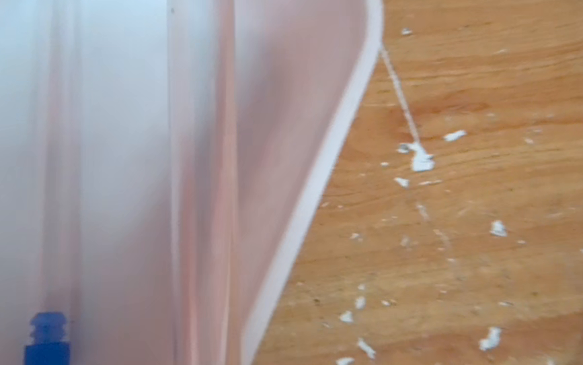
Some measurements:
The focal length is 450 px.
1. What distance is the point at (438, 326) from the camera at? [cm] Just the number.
19.9
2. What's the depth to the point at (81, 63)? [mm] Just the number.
179
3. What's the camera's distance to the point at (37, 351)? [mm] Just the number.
152
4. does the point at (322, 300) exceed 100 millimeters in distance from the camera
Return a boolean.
True
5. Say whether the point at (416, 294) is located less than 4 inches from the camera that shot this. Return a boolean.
False
